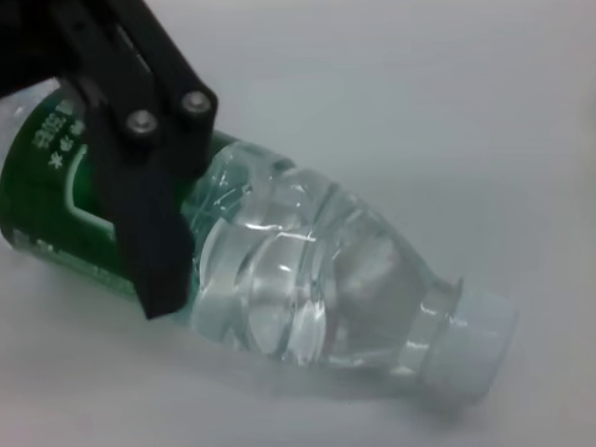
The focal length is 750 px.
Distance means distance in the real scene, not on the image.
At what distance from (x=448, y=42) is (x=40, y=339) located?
218 millimetres

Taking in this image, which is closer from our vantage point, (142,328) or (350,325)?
(350,325)

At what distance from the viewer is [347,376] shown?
9.41 inches

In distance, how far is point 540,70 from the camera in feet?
1.106

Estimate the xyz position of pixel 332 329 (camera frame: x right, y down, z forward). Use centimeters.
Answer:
(0.9, 3.0, 20.8)

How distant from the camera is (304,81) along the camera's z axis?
32.4cm

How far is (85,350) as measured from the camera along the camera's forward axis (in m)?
0.241

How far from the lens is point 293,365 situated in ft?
0.788

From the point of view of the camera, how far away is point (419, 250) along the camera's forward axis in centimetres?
27.1

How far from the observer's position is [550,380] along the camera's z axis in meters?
0.242

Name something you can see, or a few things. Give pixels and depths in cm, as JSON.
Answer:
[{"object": "bottle", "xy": [283, 277], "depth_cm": 20.6}]

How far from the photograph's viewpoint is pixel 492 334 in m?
0.203

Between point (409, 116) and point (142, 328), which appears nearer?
point (142, 328)

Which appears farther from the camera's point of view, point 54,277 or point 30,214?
point 54,277

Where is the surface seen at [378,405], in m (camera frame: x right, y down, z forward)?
(0.025, 0.057, 0.233)

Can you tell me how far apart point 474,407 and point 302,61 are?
17.1cm

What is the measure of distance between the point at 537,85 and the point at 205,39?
0.148 metres

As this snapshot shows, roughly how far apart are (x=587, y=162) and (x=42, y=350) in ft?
0.714
